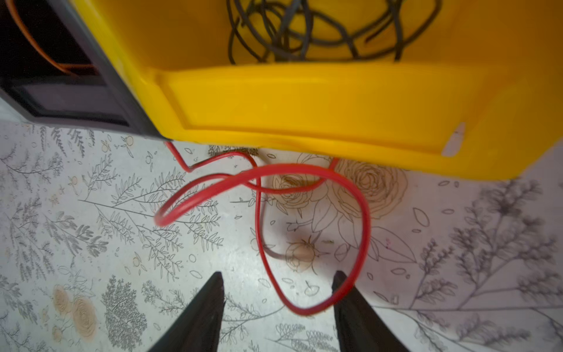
depth from camera for the spot at pixel (166, 116)
A rough figure will do. The camera is 7 centimeters from the spot at pixel (166, 116).
Estimate the distance from the camera to the spot at pixel (290, 180). A rough figure will do. 12 centimeters from the camera.
Say whether the spot at pixel (61, 280) is located less than 10 centimeters from the camera that shot this. (yes/no) No.
camera to the spot at pixel (264, 283) longer than camera to the spot at pixel (509, 232)? (yes/no) Yes.
i need the depth for the spot at pixel (403, 243)
A rough figure will do. It's roughly 10 centimeters from the lens.
Where along the depth axis is the spot at pixel (483, 237), counting from the camera? A rough figure will do. About 9 centimeters from the camera.
